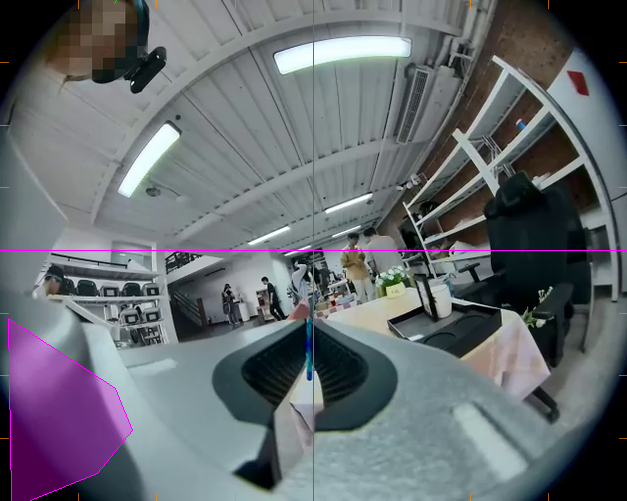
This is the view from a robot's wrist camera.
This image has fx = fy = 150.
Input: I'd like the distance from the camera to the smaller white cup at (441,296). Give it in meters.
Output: approximately 0.4m
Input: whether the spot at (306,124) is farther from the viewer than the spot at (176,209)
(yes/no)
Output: no
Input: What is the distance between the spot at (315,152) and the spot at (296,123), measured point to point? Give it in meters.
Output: approximately 0.6m
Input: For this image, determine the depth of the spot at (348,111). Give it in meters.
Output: approximately 1.5m
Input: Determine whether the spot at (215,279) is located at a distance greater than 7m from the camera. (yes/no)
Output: no
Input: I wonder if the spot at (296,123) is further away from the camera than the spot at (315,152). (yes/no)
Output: no
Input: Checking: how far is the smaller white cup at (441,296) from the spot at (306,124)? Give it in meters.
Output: approximately 2.2m
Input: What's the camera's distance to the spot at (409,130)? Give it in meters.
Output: approximately 1.6m
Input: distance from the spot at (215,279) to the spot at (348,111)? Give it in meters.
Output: approximately 5.9m
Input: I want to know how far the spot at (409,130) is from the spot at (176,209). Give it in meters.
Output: approximately 4.1m
